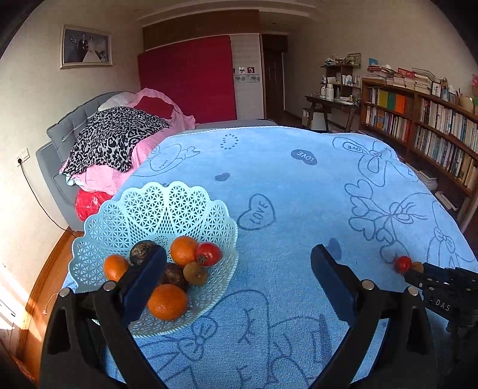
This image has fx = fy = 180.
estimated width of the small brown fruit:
28 mm
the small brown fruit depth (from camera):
175 mm
